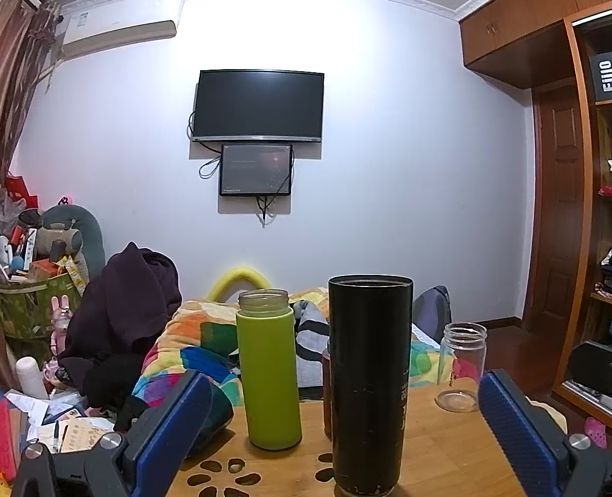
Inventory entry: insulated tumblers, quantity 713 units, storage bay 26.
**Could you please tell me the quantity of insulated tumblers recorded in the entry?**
713 units

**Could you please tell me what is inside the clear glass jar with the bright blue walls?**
The jar's walls are actually colourless and see-through rather than bright blue, and it looks empty.

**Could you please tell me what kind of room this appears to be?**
A lived-in bedroom

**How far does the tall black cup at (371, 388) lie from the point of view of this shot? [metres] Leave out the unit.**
0.21

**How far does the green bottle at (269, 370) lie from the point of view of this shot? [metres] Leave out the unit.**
0.31

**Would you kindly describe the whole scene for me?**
Several drink containers stand on a light wooden surface, with a gripper's jaws at the lower left and right. Behind them is a colourful patterned cover, with dark clothing and assorted clutter to the left. Two dark screens hang on a pale wall, and there are wooden shelves and a door on the right.

